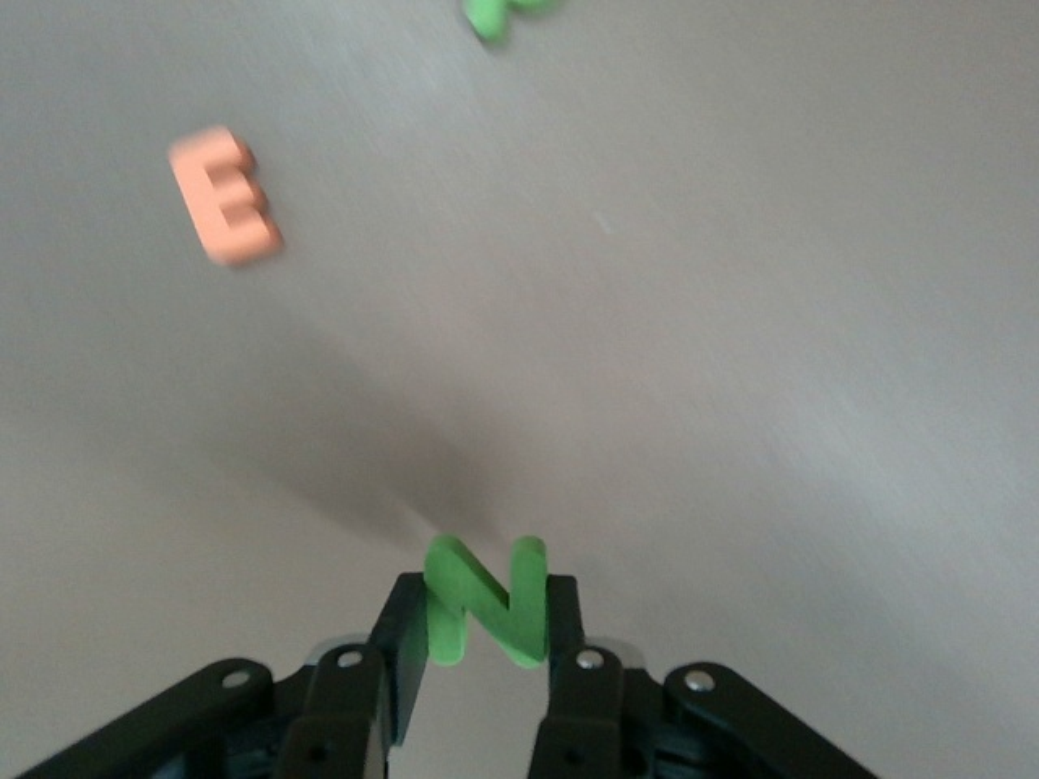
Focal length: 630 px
### From the camera's view, which side of the blocky green foam letter near (460, 585) should you push, right or left, to slide it toward the orange letter near (211, 163)?
Right.

### If the orange letter near (211, 163) were shoved to the right across the picture, would it head toward the middle or the edge?
The middle.

